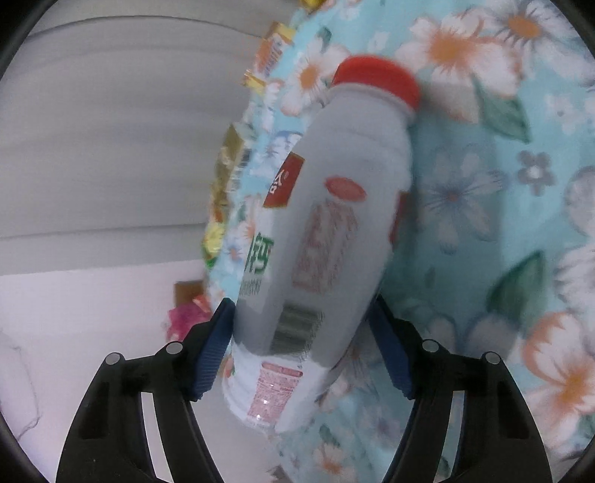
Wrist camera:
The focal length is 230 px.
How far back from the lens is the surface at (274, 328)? 3.0 in.
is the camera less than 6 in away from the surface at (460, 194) Yes.
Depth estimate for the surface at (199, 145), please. Roughly 33.9 in from the viewpoint.
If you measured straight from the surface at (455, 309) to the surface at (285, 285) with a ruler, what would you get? That's roughly 2.9 in.
